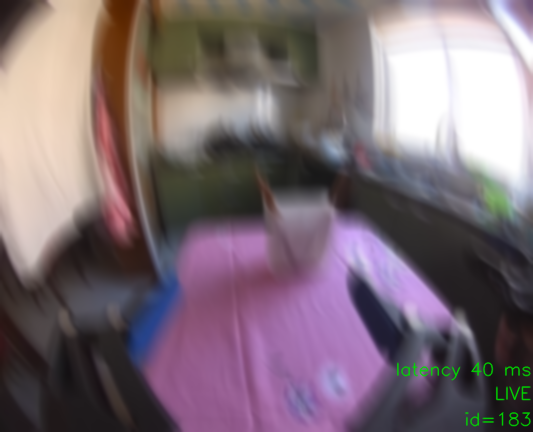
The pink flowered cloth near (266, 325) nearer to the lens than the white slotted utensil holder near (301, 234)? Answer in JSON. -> {"answer": true}
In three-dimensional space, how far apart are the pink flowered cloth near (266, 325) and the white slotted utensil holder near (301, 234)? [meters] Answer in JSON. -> {"answer_m": 0.188}
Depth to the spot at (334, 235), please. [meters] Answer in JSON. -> {"answer_m": 0.604}
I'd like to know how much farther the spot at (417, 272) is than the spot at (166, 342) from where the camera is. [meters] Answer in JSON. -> {"answer_m": 0.557}
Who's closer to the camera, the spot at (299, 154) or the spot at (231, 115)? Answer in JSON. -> {"answer": "spot at (299, 154)"}
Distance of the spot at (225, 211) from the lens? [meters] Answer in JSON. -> {"answer_m": 1.964}
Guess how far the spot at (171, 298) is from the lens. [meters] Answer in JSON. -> {"answer_m": 0.100}
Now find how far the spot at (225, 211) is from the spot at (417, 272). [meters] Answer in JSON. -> {"answer_m": 1.672}
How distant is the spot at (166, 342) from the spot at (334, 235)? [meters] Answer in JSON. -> {"answer_m": 0.529}
